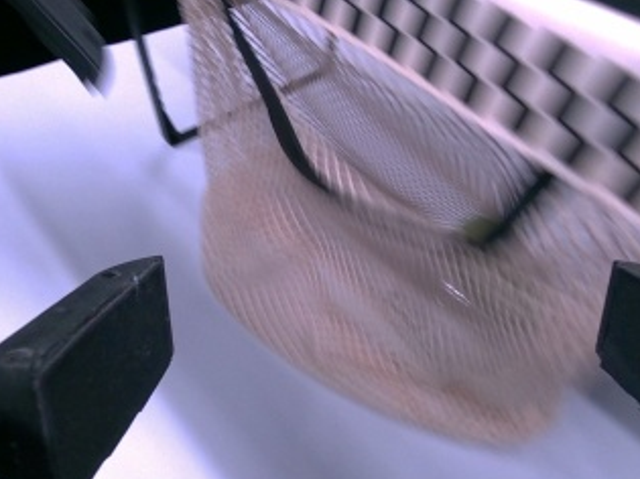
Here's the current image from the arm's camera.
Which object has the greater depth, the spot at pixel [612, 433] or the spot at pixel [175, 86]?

spot at pixel [175, 86]

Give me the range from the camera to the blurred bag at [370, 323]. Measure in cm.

29

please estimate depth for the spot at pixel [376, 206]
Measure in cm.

34

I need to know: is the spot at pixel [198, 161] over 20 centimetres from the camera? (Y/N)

Y.

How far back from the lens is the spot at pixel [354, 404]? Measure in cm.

26

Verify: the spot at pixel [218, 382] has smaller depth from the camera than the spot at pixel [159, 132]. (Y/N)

Y.

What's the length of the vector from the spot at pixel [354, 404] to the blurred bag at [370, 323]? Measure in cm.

5

